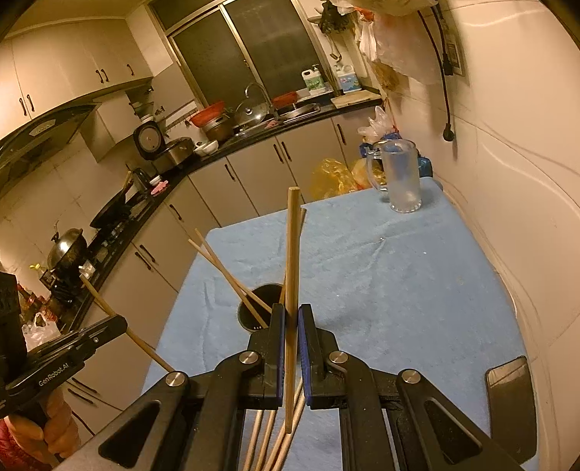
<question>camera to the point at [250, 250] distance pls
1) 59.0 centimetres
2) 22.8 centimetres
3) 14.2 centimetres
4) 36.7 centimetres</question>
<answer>1)</answer>
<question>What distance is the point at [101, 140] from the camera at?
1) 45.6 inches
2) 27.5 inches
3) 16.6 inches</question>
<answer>1)</answer>
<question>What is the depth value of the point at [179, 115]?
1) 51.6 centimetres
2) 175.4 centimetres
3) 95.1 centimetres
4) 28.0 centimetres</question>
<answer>2)</answer>
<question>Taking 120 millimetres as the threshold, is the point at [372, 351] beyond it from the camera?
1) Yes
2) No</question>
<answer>1)</answer>
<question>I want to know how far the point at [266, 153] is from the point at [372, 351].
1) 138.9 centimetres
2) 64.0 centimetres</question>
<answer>1)</answer>
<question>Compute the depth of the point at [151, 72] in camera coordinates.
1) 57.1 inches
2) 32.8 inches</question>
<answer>1)</answer>
